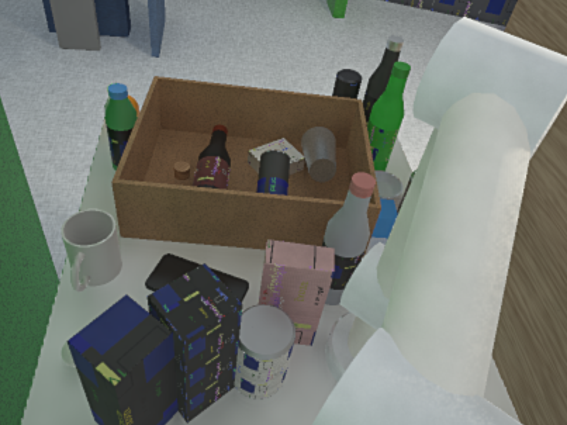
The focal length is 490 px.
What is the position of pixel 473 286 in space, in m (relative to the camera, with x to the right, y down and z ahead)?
(0.119, 0.046, 0.310)

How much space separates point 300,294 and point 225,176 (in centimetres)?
31.5

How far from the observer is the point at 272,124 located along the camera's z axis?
3.256ft

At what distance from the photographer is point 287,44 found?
111.14 inches

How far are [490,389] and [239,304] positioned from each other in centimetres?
40.5

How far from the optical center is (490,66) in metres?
0.367

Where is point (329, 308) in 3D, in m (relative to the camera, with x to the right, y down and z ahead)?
(0.070, 0.146, 0.754)

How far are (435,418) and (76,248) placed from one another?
21.39 inches

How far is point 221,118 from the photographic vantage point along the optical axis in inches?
38.77

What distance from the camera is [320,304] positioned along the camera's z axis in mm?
634

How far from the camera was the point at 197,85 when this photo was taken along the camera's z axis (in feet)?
3.053

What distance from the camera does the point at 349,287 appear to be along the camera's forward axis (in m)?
0.575

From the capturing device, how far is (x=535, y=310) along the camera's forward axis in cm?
91.7

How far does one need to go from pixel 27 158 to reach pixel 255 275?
1.505 m

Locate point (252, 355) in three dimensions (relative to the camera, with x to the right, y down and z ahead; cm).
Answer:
(-3.5, 16.2, 57.0)

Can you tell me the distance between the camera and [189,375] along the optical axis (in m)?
0.532
